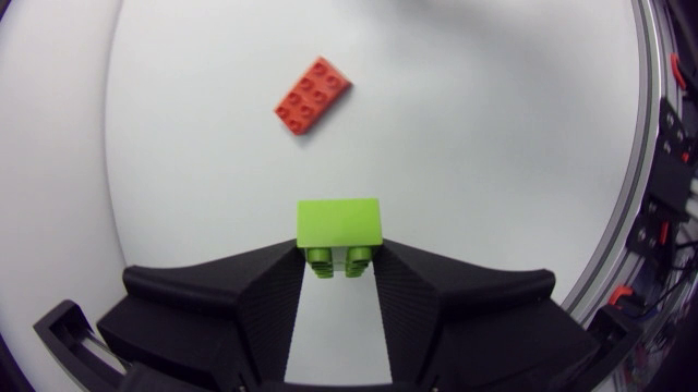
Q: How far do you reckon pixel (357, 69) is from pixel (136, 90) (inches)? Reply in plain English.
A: That's roughly 14.8 in.
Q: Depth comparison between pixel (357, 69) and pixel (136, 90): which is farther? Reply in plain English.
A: Pixel (136, 90) is further.
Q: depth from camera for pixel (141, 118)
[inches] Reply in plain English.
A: Maybe 12.1 in.
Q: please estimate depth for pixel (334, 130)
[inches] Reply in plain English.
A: Depth: 8.3 in.
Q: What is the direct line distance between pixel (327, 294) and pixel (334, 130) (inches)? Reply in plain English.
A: Roughly 7.1 in.
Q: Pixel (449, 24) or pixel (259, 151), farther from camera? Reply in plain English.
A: Farther: pixel (259, 151)
